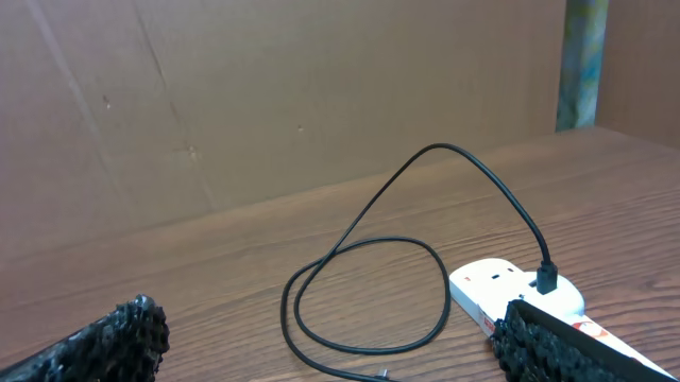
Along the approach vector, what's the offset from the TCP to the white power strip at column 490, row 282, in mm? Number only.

177

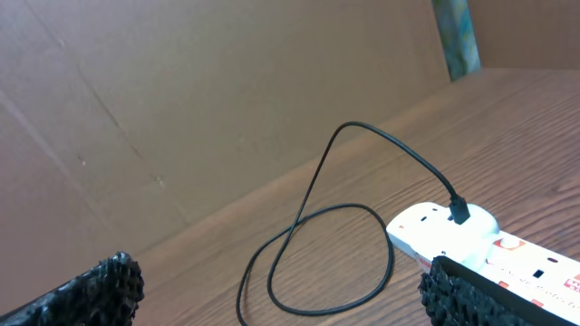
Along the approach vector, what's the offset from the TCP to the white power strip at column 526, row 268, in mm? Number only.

100

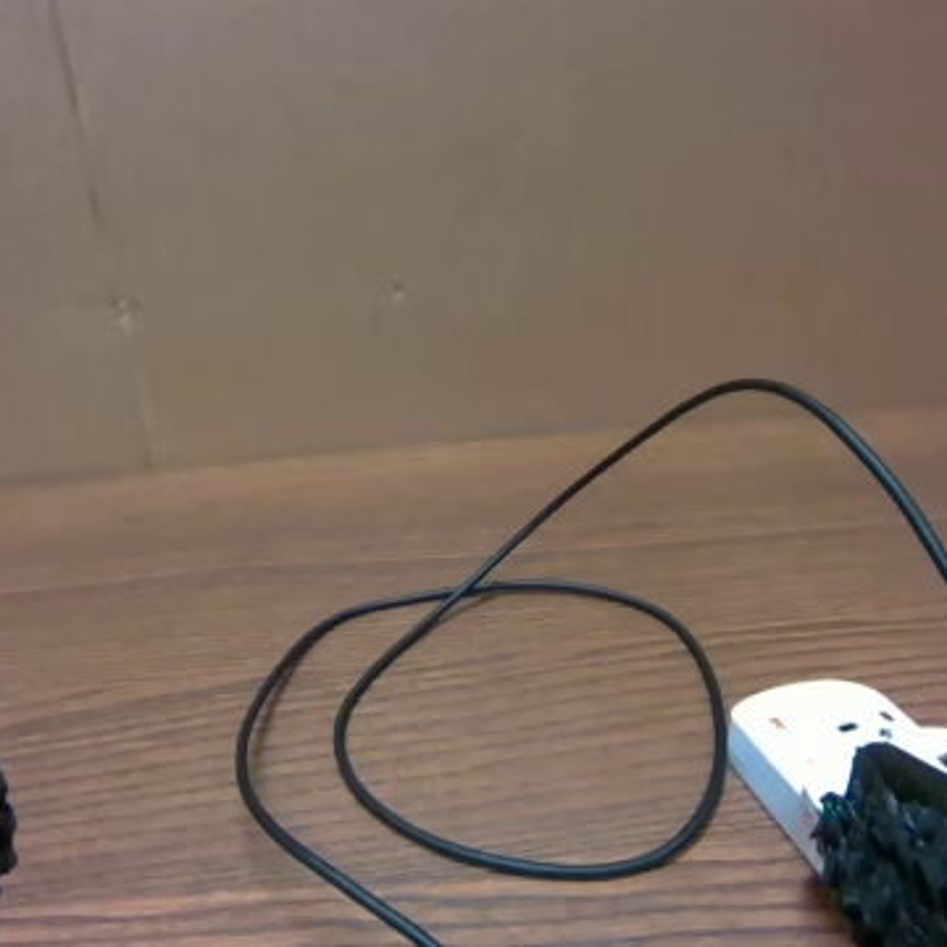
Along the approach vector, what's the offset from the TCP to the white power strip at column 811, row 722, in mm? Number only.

179

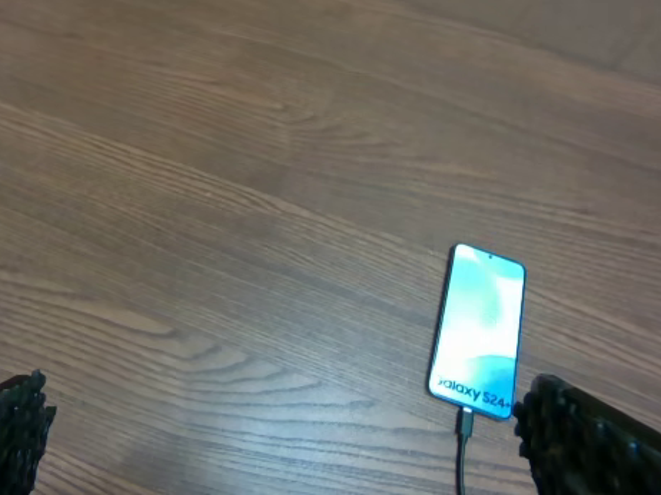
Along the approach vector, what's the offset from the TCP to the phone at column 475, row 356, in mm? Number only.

261

